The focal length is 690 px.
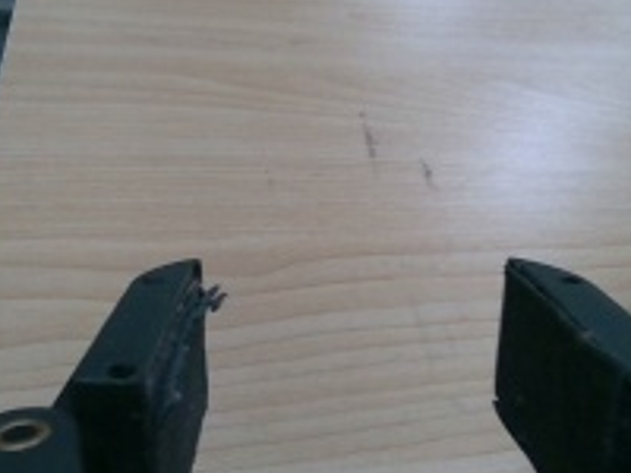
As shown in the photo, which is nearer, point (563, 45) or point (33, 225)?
point (33, 225)

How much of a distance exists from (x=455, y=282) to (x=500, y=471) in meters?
0.068

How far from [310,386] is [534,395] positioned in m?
0.114

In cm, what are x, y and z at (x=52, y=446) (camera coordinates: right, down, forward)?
(-2.5, 2.0, 6.3)

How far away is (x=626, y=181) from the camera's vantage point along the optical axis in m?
0.290

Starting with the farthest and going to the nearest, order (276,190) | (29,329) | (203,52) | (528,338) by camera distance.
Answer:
(203,52) → (276,190) → (29,329) → (528,338)

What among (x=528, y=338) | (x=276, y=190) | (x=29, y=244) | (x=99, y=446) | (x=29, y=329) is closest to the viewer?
(x=99, y=446)

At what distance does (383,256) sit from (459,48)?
0.151 metres

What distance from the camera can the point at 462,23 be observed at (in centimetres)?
36.2

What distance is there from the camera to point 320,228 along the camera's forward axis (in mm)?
244

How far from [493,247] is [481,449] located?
8.2cm

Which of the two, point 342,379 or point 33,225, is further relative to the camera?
point 33,225

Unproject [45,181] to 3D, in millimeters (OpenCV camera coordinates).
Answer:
(-96, -20, 240)

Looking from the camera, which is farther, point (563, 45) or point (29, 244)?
point (563, 45)

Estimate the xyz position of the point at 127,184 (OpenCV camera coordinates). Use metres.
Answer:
(-0.068, -0.019, 0.245)

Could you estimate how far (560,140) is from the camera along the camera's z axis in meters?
0.303

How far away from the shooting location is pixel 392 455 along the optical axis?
0.615ft

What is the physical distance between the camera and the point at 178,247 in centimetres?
22.8

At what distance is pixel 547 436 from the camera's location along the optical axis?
0.087 metres

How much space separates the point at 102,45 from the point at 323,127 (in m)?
0.106

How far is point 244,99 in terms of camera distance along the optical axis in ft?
0.952

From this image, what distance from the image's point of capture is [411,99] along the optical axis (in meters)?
0.308

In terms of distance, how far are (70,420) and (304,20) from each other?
30.2 centimetres
